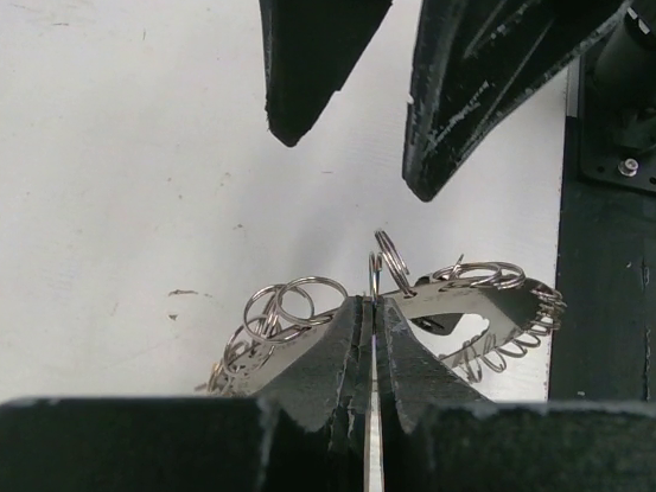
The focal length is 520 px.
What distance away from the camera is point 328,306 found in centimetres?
32.7

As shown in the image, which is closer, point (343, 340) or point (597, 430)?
point (597, 430)

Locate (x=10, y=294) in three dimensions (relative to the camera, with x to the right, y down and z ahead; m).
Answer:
(-0.194, 0.030, 0.335)

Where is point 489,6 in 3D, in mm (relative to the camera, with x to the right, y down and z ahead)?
(42, -62, 129)

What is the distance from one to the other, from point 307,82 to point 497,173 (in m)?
0.234

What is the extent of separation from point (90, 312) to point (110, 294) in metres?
0.015

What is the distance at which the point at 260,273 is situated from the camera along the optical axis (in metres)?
0.337

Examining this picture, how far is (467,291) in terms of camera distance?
0.585ft

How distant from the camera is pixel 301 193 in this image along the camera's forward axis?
36.2 cm

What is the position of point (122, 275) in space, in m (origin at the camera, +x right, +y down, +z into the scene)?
(-0.128, 0.019, 0.338)

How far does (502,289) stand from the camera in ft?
0.591

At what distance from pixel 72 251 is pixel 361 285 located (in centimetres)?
18.5

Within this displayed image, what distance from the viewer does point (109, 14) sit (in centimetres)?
43.1

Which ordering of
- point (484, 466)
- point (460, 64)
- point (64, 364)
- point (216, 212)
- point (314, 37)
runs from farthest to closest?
point (216, 212), point (64, 364), point (314, 37), point (460, 64), point (484, 466)

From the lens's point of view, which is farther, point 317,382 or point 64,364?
point 64,364

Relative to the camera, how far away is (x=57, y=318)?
12.90 inches

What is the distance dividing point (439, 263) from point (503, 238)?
50 millimetres

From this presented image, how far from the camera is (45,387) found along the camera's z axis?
0.310 m

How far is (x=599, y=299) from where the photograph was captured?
324mm

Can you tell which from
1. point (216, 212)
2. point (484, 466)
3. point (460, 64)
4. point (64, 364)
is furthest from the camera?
point (216, 212)

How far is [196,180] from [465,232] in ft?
0.621

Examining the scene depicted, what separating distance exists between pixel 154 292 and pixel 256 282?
63 millimetres

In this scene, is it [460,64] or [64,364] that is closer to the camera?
[460,64]
